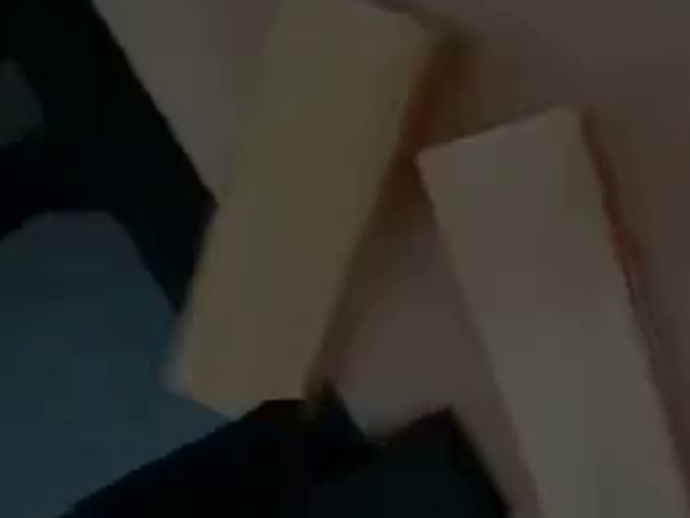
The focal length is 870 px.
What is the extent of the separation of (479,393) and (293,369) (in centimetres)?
3.3

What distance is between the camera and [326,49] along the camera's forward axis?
0.414 feet

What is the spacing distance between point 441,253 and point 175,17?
0.190 feet

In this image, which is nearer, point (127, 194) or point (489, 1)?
point (489, 1)

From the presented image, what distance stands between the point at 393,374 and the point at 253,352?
0.084ft

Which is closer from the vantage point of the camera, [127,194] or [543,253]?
[543,253]

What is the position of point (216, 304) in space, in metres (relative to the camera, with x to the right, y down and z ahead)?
(-0.020, 0.007, 0.146)

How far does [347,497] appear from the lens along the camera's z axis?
15.9 centimetres

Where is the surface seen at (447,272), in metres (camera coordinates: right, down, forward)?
(0.017, 0.002, 0.146)

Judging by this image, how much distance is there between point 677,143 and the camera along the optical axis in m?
0.125

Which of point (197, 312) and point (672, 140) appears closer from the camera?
point (672, 140)

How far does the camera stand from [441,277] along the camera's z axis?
14.6cm

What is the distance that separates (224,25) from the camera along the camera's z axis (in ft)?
0.481

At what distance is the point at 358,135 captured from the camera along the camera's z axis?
128mm

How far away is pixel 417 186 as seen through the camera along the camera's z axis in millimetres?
142

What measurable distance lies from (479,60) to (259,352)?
2.32 inches

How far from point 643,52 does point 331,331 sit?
0.213 ft

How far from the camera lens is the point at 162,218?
163mm

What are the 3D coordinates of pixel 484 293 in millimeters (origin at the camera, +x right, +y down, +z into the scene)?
(21, 5, 129)

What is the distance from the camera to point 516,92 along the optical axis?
0.433 feet

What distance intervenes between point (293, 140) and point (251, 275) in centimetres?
2.3
